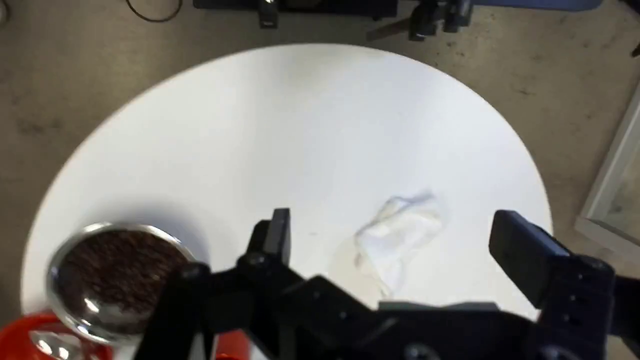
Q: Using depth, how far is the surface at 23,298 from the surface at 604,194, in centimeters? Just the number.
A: 219.7
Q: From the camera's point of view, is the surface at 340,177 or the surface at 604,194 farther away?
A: surface at 604,194
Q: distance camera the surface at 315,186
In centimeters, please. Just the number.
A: 57.3
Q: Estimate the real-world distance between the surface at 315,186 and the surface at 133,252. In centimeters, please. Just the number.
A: 29.6
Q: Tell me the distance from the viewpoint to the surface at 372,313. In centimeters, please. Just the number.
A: 8.7
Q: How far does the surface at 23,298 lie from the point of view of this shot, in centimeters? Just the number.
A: 58.8
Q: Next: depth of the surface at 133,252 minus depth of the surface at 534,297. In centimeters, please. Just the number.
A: 42.7
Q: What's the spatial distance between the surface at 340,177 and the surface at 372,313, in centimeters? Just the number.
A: 48.8
